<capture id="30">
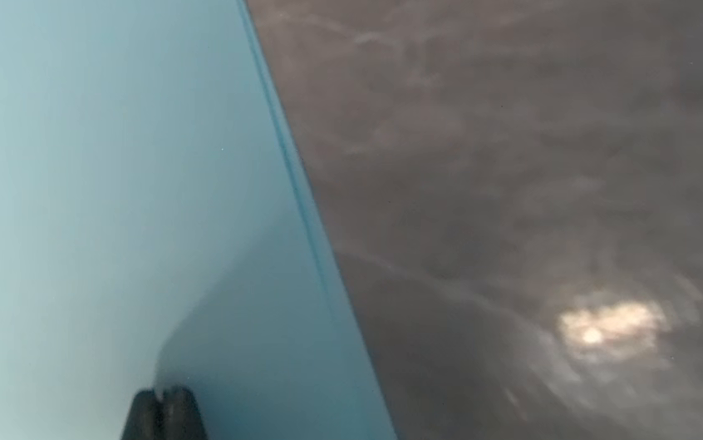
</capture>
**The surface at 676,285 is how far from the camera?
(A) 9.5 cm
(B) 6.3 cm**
(A)

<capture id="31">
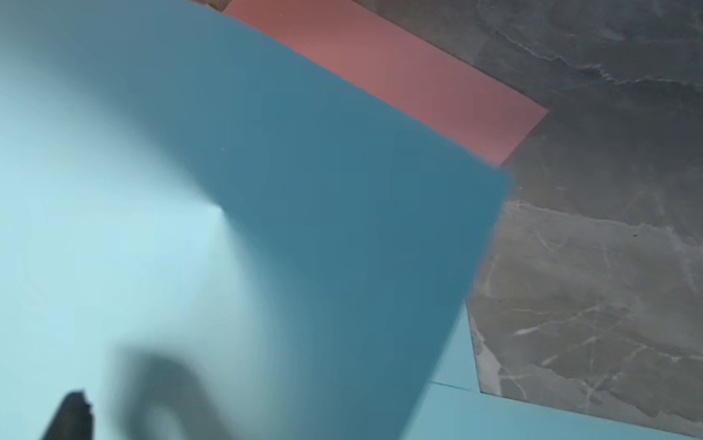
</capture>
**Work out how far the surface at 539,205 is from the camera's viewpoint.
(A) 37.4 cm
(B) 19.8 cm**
(A)

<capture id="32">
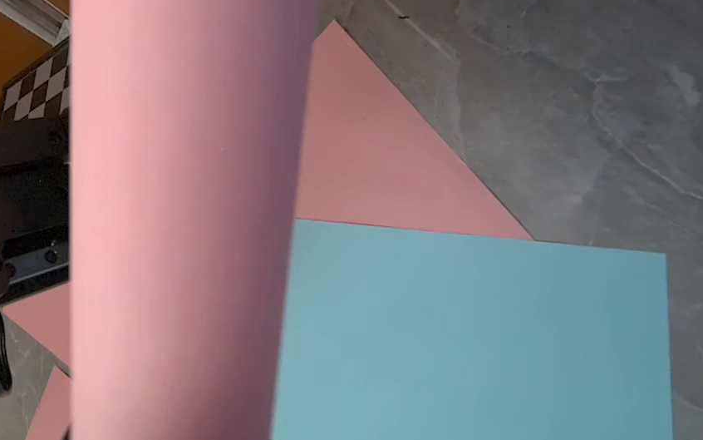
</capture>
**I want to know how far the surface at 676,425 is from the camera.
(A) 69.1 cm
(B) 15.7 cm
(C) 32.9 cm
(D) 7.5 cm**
(C)

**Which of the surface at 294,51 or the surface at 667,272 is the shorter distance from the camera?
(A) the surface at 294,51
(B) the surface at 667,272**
(A)

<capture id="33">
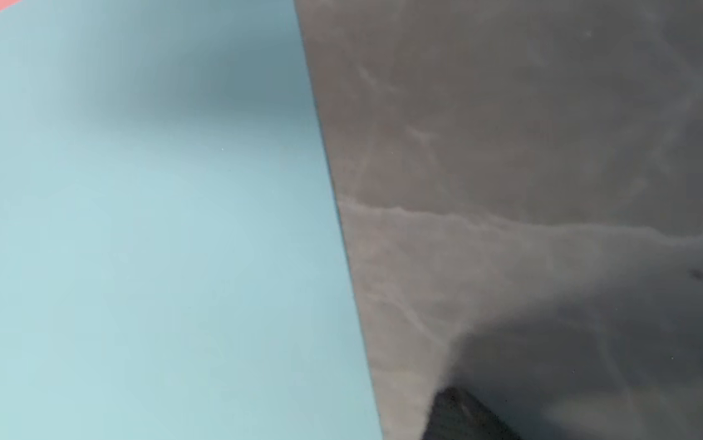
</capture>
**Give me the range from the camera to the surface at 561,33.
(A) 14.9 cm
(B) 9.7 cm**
(B)

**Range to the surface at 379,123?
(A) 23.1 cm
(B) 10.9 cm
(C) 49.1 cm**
(B)

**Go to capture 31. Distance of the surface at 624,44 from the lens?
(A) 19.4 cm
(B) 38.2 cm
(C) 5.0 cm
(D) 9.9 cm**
(B)

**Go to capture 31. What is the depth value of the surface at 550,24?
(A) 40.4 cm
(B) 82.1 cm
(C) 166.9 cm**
(A)

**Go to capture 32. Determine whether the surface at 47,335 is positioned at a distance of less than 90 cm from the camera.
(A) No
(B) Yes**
(B)

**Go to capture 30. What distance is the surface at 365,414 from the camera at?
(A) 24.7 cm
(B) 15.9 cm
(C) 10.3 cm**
(C)

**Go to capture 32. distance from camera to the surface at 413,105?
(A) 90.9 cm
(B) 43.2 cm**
(B)

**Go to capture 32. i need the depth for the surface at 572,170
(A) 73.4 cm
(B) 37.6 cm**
(B)

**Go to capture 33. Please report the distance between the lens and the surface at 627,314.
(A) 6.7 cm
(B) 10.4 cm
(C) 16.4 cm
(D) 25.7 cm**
(B)

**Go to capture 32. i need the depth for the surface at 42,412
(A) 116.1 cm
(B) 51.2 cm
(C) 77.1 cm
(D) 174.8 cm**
(B)

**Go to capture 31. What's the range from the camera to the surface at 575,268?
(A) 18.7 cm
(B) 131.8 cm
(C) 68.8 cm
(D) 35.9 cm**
(D)

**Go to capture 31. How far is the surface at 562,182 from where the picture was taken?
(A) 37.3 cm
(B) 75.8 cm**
(A)

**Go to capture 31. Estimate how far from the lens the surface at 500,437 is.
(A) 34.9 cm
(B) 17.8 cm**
(A)

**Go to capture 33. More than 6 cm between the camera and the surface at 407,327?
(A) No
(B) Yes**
(B)

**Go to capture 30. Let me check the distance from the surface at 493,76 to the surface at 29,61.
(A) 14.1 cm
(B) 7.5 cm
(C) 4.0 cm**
(B)

